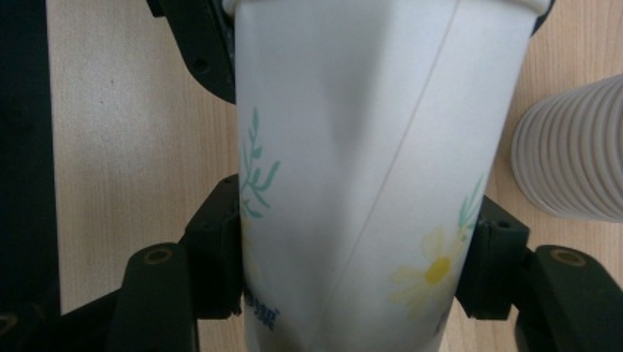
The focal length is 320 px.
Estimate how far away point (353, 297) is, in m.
0.05
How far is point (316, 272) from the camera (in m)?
0.05
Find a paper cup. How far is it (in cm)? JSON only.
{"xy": [567, 143], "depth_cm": 14.9}
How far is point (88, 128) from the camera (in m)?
0.16
